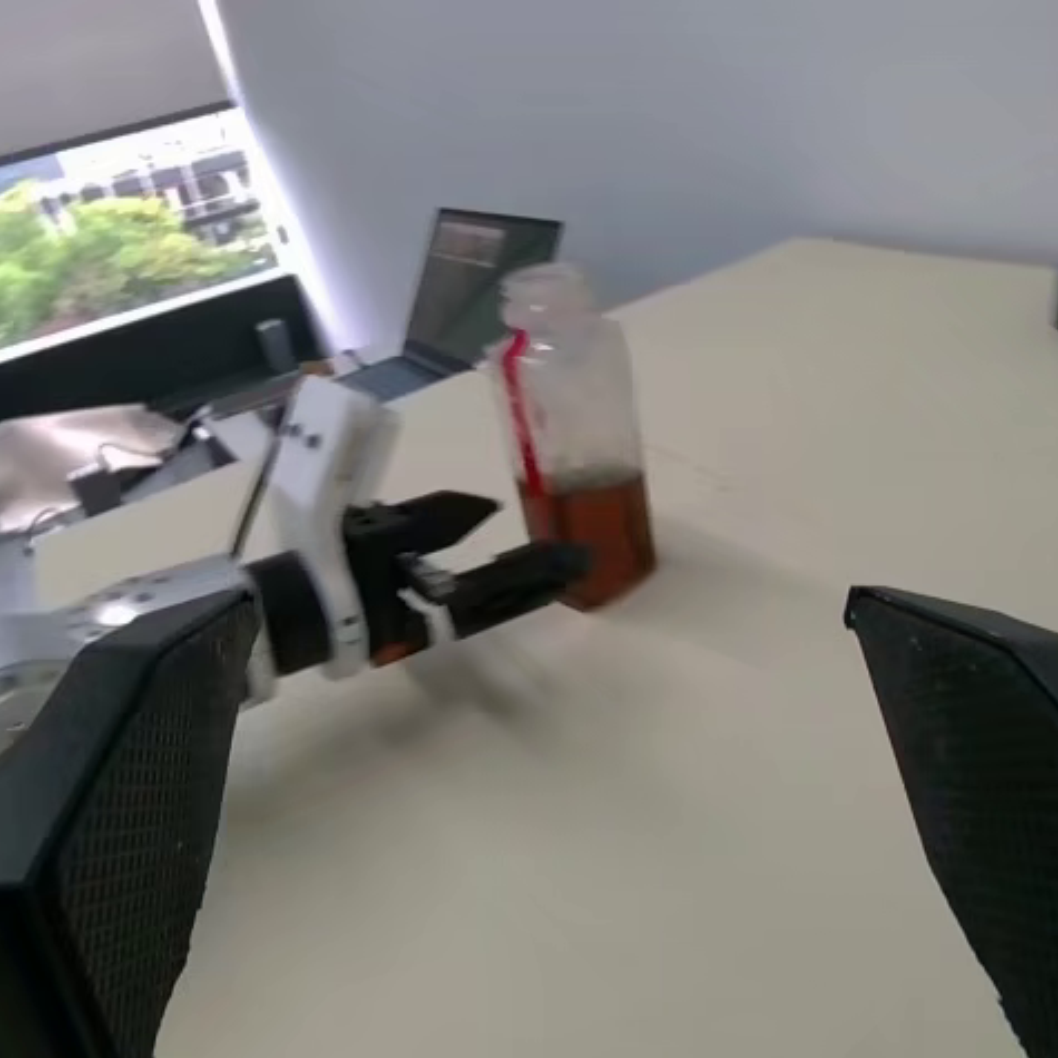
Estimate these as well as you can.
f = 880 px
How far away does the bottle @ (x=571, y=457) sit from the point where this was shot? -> I'd say 40.3 centimeters.
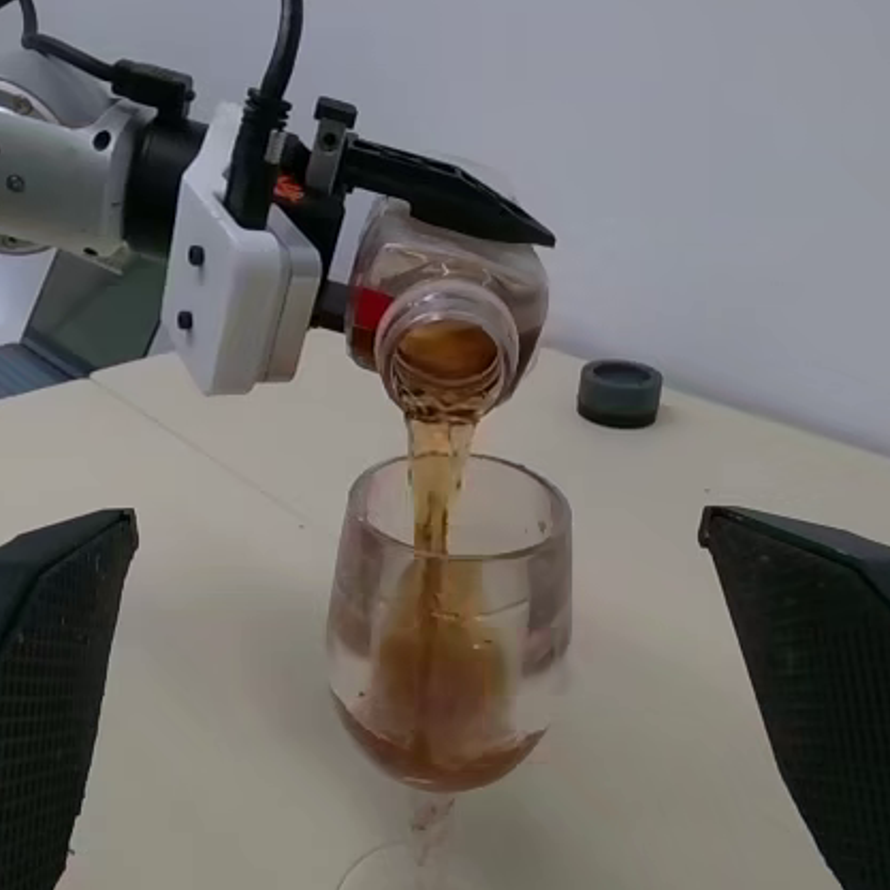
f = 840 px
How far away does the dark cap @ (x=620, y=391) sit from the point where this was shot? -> I'd say 62.9 centimeters.
